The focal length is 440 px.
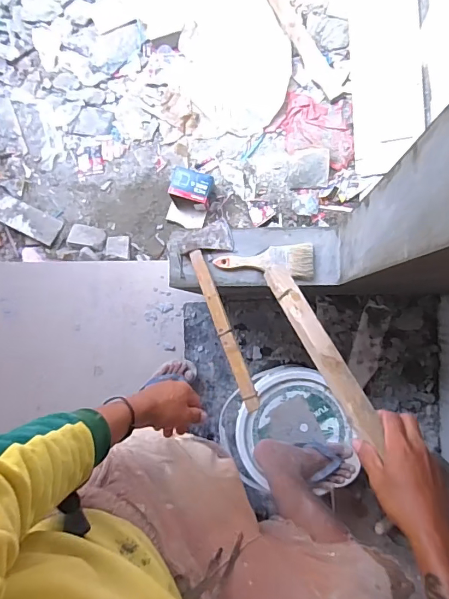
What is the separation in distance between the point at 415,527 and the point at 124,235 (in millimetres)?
1307

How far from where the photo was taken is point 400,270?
1310mm

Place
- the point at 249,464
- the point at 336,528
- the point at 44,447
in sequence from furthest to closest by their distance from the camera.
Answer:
the point at 249,464 > the point at 336,528 > the point at 44,447

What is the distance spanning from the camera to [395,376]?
52.54 inches

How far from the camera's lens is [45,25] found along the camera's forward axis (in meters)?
1.590

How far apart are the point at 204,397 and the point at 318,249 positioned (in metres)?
0.694

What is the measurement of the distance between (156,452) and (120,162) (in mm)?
1165

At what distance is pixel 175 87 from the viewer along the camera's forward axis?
5.160 feet

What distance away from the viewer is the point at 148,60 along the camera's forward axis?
1.579 metres

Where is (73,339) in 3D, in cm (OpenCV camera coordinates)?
(-47.9, 12.1, 148.4)

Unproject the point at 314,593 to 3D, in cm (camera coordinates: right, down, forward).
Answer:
(11.9, 37.9, 58.6)

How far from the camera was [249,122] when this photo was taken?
5.111 ft

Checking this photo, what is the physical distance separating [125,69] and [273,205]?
2.407ft

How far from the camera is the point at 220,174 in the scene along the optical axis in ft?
5.095

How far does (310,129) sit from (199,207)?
19.38 inches

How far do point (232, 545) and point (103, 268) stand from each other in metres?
1.067

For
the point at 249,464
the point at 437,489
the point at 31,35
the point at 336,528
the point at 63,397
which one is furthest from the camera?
the point at 31,35

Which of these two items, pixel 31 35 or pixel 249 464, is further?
pixel 31 35

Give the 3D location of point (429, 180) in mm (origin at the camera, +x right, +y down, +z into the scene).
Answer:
(194, -113, 392)

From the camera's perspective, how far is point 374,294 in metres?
1.361

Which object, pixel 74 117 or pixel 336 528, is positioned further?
pixel 74 117

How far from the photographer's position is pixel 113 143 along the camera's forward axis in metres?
1.579

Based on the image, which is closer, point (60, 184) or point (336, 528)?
point (336, 528)
